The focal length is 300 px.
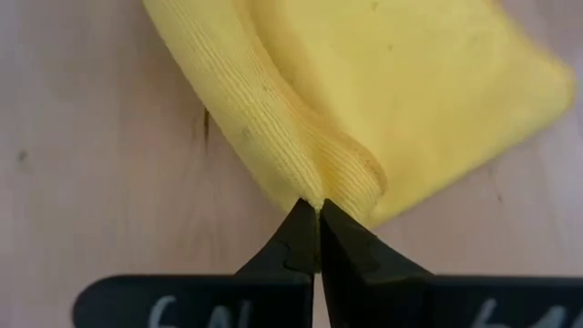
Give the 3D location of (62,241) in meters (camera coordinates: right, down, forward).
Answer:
(-0.109, 0.037, 0.138)

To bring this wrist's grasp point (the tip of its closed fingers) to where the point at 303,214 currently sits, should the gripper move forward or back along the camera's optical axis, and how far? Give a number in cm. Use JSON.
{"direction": "back", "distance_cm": 2.1}

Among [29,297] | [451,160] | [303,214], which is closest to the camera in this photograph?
[303,214]

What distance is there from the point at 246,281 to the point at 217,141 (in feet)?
0.433

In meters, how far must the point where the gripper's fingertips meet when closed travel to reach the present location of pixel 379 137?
0.075

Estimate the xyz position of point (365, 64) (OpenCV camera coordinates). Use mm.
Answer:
(43, -58, 171)

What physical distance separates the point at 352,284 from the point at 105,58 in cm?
17.4

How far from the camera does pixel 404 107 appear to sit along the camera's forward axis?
170mm

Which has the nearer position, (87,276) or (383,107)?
(87,276)

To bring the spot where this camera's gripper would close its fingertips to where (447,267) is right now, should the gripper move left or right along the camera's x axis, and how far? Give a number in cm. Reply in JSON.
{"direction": "right", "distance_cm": 7.6}

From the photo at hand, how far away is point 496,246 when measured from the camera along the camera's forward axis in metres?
0.170

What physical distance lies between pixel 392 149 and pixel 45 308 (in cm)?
18.4

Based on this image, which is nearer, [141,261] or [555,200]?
[141,261]

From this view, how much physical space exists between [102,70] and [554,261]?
281mm

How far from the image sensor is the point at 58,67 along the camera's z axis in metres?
0.156

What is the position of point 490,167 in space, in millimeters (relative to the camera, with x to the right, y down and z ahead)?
(122, 2, 181)

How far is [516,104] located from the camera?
0.175 meters

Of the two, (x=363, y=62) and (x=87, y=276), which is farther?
(x=363, y=62)

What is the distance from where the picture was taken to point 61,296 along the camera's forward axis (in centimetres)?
13.3

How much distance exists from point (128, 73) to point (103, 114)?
0.087 ft

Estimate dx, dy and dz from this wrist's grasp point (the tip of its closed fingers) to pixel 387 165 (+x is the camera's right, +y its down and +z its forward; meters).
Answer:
(0.041, -0.018, 0.052)

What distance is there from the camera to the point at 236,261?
0.484 ft

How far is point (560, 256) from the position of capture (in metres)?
0.175

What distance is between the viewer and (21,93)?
5.92 inches

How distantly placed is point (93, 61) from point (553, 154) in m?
0.285

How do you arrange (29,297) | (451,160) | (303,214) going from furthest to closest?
(451,160), (29,297), (303,214)

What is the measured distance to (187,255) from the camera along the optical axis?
14.5 cm
